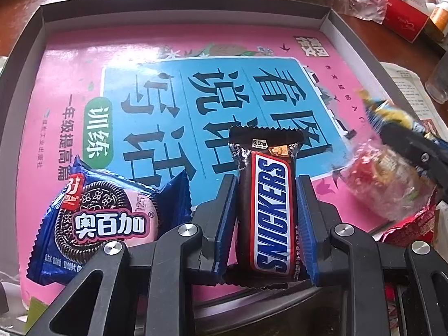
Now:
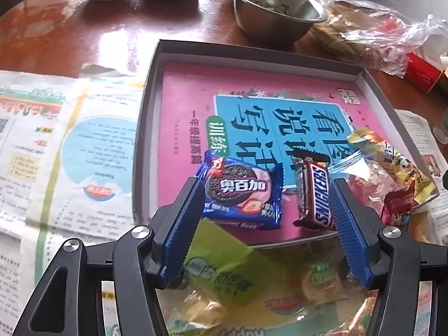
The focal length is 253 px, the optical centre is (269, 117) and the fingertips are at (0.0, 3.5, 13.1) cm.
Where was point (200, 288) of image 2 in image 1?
out of view
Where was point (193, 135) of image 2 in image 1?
[64, 134]
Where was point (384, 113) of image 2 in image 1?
[364, 66]
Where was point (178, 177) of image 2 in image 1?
[39, 206]
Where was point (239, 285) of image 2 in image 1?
out of view
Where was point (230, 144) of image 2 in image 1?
[116, 141]
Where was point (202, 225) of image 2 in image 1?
[34, 305]
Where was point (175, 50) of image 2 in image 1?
[63, 15]
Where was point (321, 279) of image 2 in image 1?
out of view
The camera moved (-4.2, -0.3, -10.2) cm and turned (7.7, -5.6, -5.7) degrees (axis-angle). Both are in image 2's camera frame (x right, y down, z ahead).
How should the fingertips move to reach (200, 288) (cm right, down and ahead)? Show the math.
Same point in image 1: out of view, so can't triangulate
Depth ≈ 12.5 cm
Right of the camera ≈ -4.2 cm
Down from the camera ≈ 10.6 cm
From the fingertips = (right, down, depth) - fingertips = (-4.2, 10.6, 12.5) - (0.0, 3.5, 13.1) = (-4.2, 7.1, -0.6) cm
Between the fingers? no
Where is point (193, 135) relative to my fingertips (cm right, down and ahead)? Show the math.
Same point in image 1: (64, 134)
Lens distortion: too large to triangulate
Depth ≈ 22.6 cm
Right of the camera ≈ -7.0 cm
Down from the camera ≈ 1.7 cm
From the fingertips = (right, down, depth) - fingertips = (-7.0, 1.7, 22.6) - (0.0, 3.5, 13.1) = (-7.0, -1.8, 9.5) cm
Between the fingers? no
